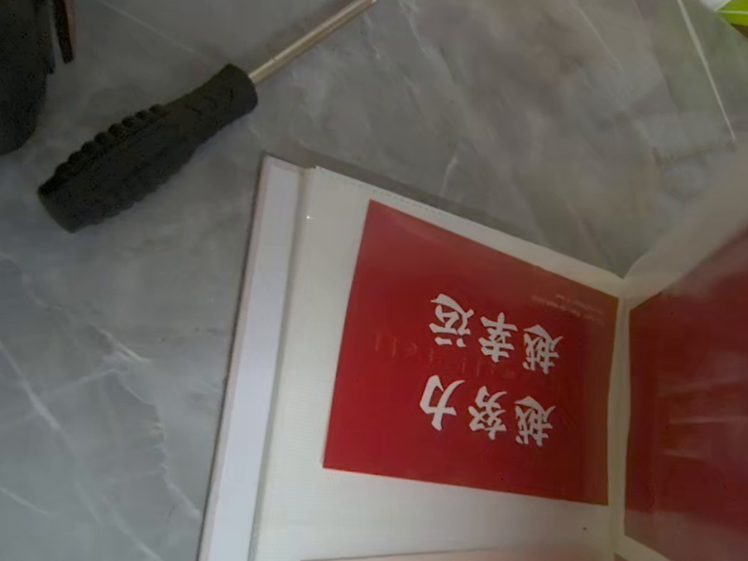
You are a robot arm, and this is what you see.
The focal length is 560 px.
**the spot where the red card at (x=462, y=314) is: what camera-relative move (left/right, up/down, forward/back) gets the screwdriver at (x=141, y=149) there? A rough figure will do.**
right 10 centimeters / down 5 centimeters / forward 7 centimeters

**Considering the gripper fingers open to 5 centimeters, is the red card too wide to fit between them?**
yes

